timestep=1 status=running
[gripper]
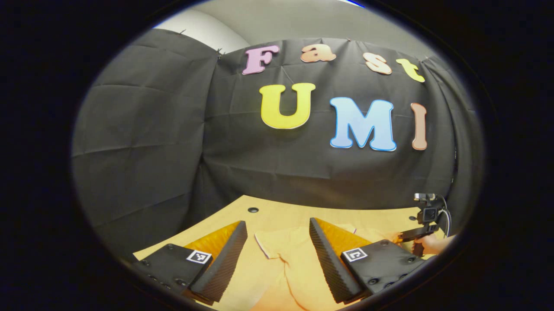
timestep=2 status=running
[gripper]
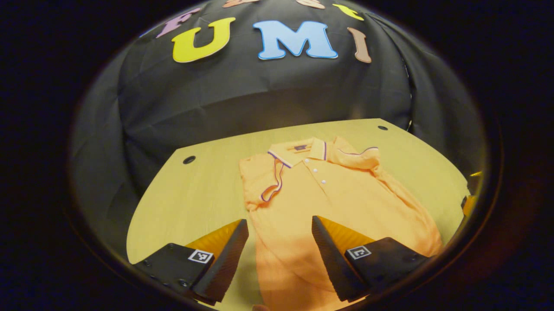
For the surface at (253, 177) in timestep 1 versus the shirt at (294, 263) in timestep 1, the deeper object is the surface at (253, 177) in timestep 1.
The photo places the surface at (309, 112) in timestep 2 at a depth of 594 mm.
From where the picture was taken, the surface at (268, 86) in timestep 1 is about 902 mm away.
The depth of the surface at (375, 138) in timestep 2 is 427 mm.
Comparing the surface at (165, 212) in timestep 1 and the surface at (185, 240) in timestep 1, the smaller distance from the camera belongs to the surface at (185, 240) in timestep 1.
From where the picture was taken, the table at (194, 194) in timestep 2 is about 287 mm away.
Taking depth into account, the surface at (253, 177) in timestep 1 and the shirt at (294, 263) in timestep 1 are 645 mm apart.
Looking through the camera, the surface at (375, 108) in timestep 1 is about 636 mm away.
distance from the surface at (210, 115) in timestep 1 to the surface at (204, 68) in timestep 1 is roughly 689 mm
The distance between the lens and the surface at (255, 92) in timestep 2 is 520 mm.
